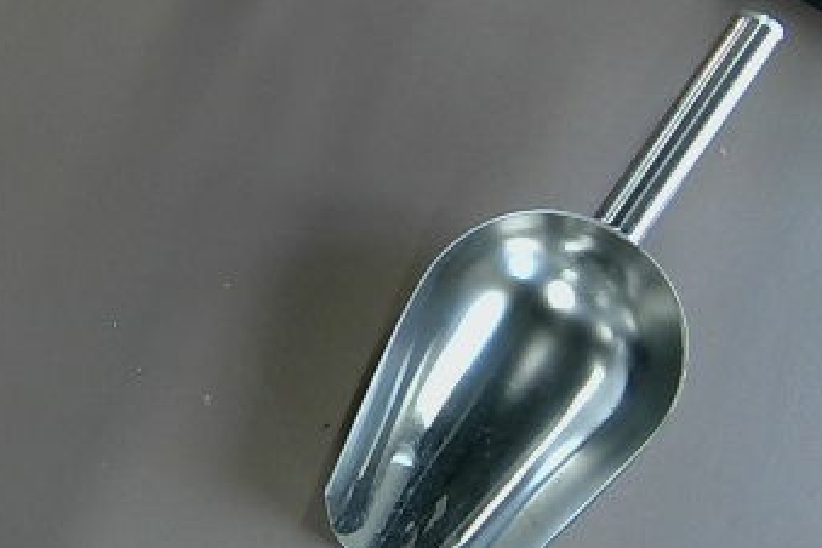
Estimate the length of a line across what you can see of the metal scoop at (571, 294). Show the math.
True size ≈ 8.6 cm
Edges: (459, 238), (684, 350)
Size in pixels = √((684 - 459)² + (350 - 238)²) = 251 px
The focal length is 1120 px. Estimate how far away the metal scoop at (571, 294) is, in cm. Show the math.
Depth = focal length · true size / size in pixels = 1120 · 8.6 / 251 = 38.4 cm
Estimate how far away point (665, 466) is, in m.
0.424
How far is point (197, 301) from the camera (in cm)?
42.1
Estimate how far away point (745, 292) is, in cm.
43.7
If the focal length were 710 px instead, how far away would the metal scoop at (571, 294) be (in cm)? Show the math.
Depth = focal length · true size / size in pixels = 710 · 8.6 / 251 = 24.3 cm
